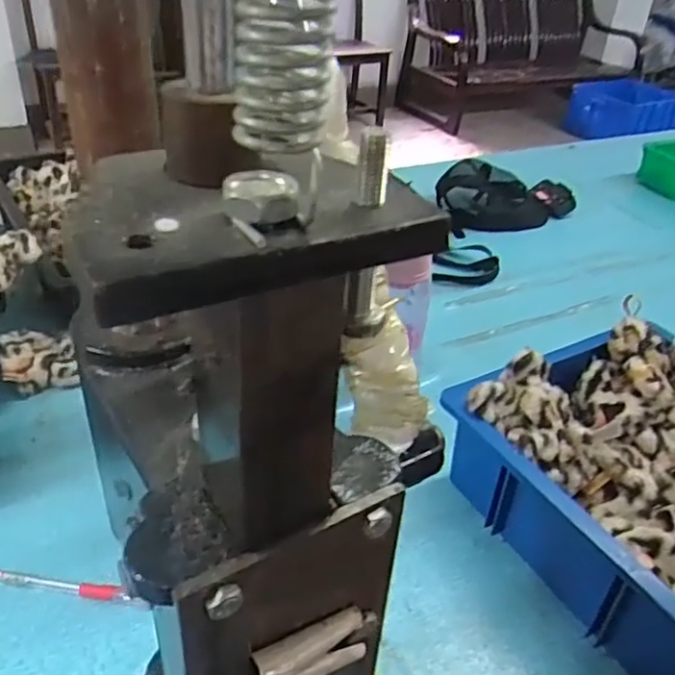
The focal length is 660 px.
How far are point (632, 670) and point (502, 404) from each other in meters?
0.239

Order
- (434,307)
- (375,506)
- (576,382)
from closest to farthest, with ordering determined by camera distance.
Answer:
(375,506) → (576,382) → (434,307)

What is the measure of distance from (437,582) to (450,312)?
48.8cm

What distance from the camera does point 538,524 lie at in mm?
584

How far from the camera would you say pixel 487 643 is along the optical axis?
55.2cm

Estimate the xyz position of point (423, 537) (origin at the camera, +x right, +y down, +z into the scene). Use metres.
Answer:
(0.084, 0.197, 0.643)

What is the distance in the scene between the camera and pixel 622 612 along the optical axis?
52.3cm

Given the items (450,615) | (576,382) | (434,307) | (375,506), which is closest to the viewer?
(375,506)

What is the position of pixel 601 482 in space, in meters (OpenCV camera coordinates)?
(0.259, 0.142, 0.642)

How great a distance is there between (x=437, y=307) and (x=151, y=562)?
873 mm

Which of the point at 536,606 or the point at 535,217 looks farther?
the point at 535,217

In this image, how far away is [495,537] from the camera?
632 mm

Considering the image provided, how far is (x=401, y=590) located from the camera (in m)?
0.587

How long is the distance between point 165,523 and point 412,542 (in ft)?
1.561

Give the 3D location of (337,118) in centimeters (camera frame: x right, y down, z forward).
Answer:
(0.0, -9.2, 27.6)

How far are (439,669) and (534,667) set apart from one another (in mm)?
78

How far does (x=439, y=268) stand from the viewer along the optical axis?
44.60 inches

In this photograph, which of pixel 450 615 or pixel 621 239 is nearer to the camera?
pixel 450 615

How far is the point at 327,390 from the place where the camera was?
0.579ft

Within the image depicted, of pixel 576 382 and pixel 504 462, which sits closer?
pixel 504 462

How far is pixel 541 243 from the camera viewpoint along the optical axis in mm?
1285

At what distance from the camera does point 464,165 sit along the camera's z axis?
1354mm

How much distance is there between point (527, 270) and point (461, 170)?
0.312m
